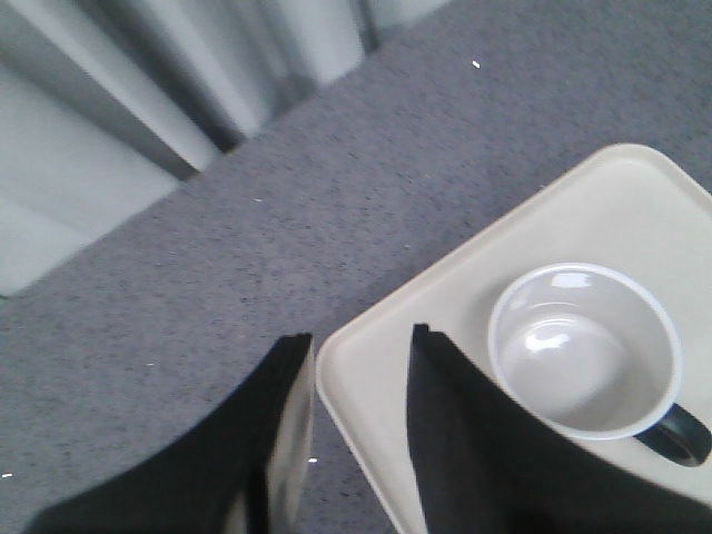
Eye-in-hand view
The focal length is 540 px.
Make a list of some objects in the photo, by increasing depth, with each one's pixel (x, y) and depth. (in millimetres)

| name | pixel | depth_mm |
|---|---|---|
| white cup | [586, 349] | 362 |
| beige plastic tray | [630, 209] | 392 |

